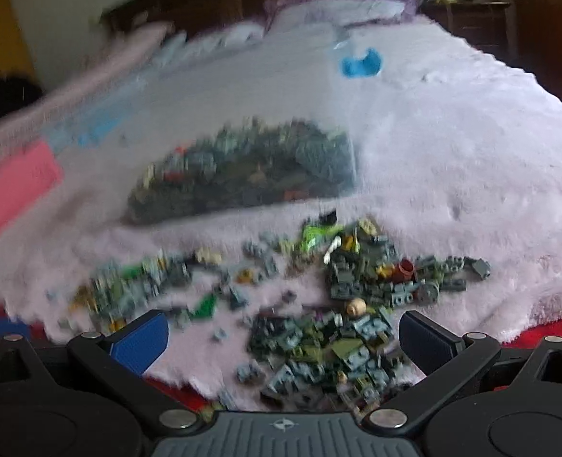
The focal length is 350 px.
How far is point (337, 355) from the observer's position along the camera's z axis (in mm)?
186

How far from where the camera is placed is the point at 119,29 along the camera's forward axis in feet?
6.582

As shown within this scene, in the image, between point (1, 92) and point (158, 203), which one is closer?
point (158, 203)

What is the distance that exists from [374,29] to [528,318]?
1375mm

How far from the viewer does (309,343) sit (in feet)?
0.659

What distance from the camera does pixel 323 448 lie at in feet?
0.162

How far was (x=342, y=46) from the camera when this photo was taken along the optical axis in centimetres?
23.6

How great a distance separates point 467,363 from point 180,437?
0.064 m

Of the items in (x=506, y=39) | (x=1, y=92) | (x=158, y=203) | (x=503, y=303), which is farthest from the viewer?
(x=1, y=92)

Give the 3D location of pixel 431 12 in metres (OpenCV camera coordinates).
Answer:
(0.750, -1.079, 1.439)

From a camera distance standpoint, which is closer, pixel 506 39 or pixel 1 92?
pixel 506 39

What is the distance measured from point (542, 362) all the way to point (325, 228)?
0.730 feet

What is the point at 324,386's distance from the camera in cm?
17.8

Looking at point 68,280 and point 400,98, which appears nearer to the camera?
point 68,280

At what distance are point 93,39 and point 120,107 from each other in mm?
2538

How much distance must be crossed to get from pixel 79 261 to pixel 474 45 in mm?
1863

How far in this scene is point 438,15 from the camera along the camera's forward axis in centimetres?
142.0

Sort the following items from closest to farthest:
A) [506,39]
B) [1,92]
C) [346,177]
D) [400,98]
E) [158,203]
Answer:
1. [346,177]
2. [158,203]
3. [400,98]
4. [506,39]
5. [1,92]

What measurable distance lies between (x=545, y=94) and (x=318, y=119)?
426 millimetres

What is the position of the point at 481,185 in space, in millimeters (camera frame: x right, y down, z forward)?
(176, -38, 279)

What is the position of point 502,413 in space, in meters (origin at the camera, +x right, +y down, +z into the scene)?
(0.041, 0.034, 0.050)

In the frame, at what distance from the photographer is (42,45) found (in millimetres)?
2138

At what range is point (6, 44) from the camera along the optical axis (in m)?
1.945
